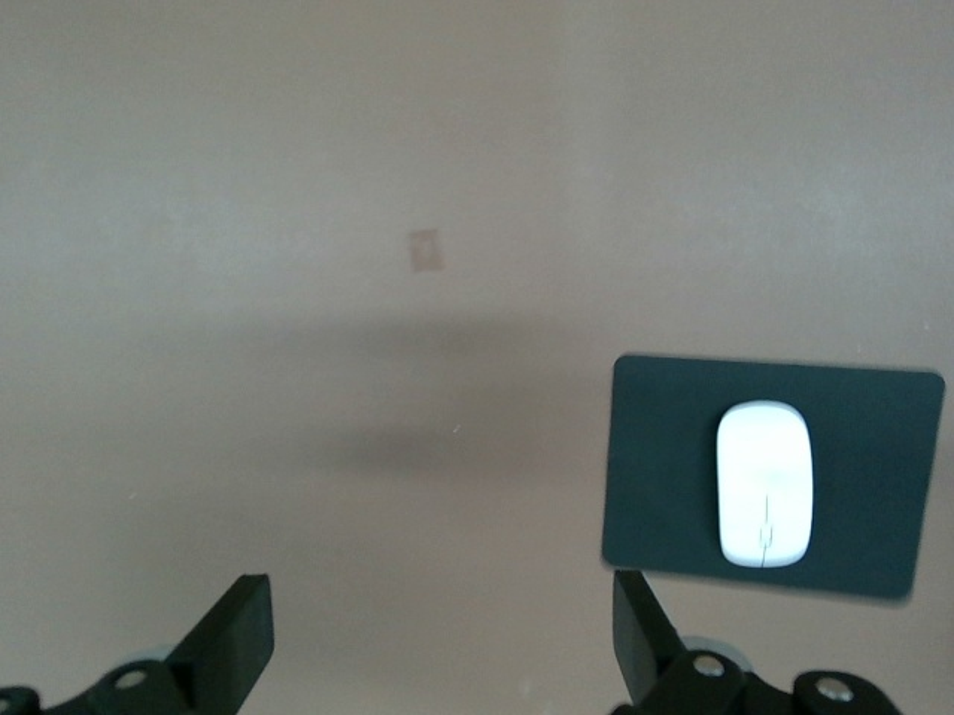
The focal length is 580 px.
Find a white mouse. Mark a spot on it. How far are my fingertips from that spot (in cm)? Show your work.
Where the fingertips would meet: at (445, 582), depth ≈ 16.4 cm
White mouse: at (763, 446), depth ≈ 38.4 cm
Ahead = object depth - fingertip depth = 38.4 - 16.4 = 22.0 cm
Right of the fingertips ≈ 19.9 cm
Down from the fingertips ≈ -0.7 cm
Distance = √(ahead² + right² + down²) = √(22.0² + 19.9² + (-0.7)²) = 29.7 cm
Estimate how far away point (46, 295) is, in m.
0.49
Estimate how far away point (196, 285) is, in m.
0.46
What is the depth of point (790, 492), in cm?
38.2
